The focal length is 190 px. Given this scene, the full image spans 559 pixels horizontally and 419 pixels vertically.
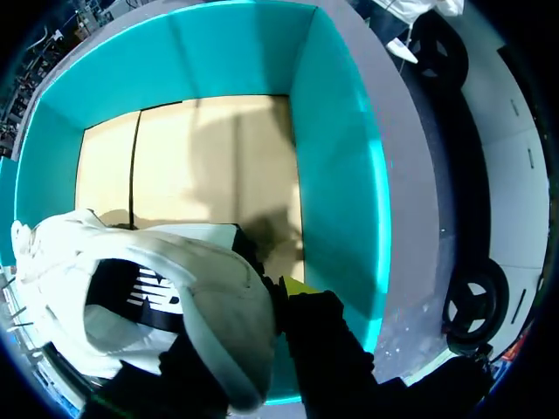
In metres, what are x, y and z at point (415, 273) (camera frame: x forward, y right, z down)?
(0.231, 0.240, 0.110)

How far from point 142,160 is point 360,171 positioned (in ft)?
0.776

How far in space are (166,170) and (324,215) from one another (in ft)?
0.596

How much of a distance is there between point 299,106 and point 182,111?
14.8cm

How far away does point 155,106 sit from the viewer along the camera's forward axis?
0.190 m

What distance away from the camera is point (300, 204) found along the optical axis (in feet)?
0.690

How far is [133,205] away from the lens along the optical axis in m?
0.182

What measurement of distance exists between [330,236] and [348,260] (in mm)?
29

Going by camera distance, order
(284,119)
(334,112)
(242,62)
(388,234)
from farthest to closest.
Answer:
(284,119)
(242,62)
(334,112)
(388,234)

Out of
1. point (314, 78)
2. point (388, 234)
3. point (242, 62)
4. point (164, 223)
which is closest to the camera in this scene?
point (388, 234)

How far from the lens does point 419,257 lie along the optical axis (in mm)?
234

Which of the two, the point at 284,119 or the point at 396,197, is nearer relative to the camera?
the point at 284,119

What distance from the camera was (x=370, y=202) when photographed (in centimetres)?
8.2

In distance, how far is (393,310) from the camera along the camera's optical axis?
223 mm

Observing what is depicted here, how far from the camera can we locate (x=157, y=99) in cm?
17.6

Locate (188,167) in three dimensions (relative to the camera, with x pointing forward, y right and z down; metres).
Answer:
(0.194, -0.099, -0.048)

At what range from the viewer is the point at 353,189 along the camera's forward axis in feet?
0.323

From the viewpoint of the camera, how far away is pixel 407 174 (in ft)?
0.783

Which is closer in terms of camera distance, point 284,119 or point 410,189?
point 284,119

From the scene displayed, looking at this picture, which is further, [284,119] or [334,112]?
[284,119]

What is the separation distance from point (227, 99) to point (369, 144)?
0.198 meters

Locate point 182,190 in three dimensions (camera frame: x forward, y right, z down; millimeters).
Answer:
(193, -103, -21)
